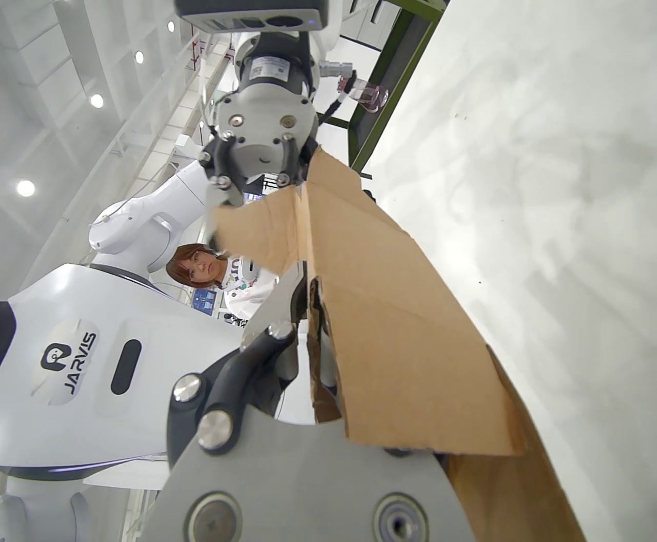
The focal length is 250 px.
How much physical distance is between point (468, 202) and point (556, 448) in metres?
0.26

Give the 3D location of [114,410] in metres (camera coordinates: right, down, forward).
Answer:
(-0.260, 0.191, 0.289)

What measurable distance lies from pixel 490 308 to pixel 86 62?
604.7cm

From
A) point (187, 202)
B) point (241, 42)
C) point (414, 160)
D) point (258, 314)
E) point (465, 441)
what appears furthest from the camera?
point (187, 202)

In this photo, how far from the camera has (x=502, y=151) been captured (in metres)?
0.25

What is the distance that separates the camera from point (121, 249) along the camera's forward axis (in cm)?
42.7

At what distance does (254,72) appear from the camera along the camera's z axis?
179 millimetres

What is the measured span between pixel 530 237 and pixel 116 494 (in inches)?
248.33

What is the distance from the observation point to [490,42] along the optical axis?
0.27m

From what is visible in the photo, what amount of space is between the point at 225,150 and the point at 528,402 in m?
0.33

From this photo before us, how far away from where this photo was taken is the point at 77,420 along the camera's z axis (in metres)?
0.26

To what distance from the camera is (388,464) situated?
5.1cm

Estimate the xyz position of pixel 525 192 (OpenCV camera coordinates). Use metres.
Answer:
(0.201, -0.066, 0.224)

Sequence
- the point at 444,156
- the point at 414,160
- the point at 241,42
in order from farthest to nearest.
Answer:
the point at 414,160
the point at 444,156
the point at 241,42

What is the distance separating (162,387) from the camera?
33.8cm

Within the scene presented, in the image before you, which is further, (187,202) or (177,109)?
(177,109)

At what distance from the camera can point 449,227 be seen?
0.32 m

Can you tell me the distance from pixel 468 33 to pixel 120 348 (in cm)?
64.0

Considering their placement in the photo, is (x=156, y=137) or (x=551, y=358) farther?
(x=156, y=137)

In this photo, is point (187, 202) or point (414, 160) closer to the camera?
point (414, 160)

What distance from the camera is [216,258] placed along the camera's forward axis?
108.2 cm

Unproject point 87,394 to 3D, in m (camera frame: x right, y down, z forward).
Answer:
(-0.279, 0.163, 0.271)

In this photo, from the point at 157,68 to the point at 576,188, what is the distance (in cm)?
736.3
